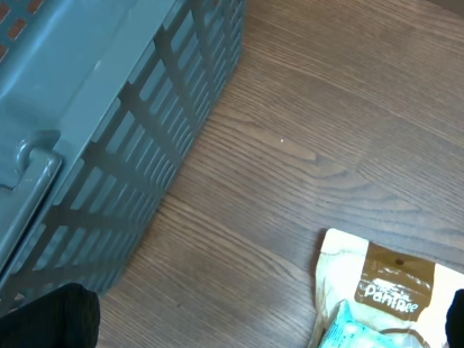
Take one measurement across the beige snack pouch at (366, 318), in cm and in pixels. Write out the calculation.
Physical span ~ 12.8 cm
Endpoints: (316, 302), (443, 344)
Apparent span = sqrt((443 - 316)**2 + (344 - 302)**2) = 134 px
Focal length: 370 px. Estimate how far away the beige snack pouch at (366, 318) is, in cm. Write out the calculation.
Distance from the camera = focal length * physical span / apparent span = 370 * 12.8 / 134 = 35.3 cm
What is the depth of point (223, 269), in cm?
39.6
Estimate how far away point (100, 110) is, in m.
0.184
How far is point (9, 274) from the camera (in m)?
0.175
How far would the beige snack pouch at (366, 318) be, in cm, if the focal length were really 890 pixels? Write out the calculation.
Distance from the camera = focal length * physical span / apparent span = 890 * 12.8 / 134 = 85.0 cm
